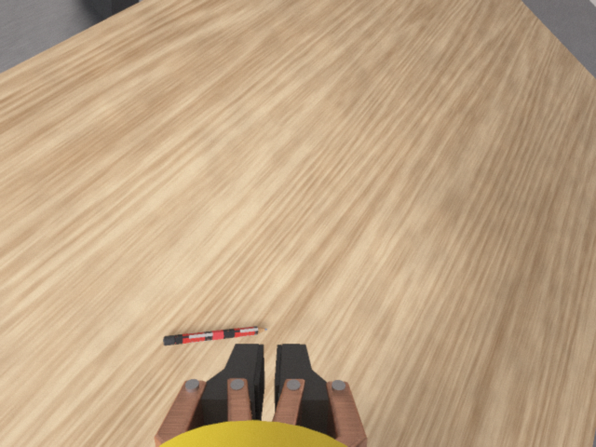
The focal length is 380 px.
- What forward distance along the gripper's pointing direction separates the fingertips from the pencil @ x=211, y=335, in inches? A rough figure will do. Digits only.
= 7
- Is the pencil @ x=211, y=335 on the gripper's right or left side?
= left
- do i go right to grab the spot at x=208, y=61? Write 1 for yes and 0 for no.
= 0
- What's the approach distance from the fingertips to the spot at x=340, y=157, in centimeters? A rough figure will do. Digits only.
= 40
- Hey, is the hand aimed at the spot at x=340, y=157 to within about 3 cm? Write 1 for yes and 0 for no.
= 0
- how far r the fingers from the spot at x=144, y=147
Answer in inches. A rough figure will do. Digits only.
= 13
